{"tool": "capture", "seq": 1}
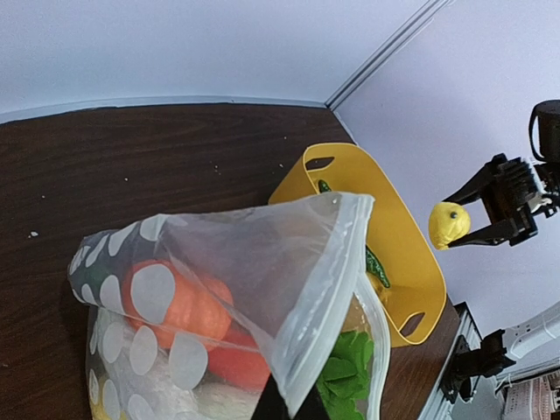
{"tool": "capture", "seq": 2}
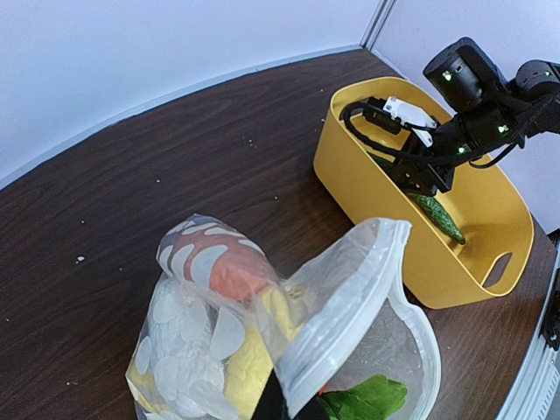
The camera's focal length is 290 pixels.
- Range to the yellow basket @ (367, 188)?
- about 312 millimeters
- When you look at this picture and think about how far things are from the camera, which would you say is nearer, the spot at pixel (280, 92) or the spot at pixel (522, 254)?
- the spot at pixel (522, 254)
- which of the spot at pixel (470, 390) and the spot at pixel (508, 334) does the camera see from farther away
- the spot at pixel (508, 334)
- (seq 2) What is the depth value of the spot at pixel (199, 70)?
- about 450 millimeters
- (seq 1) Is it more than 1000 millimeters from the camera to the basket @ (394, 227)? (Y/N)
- N
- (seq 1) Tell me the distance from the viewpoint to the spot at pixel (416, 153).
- about 725 millimeters
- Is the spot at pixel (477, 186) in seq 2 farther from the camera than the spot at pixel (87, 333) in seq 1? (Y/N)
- Y
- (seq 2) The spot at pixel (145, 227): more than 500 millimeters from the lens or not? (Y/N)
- N
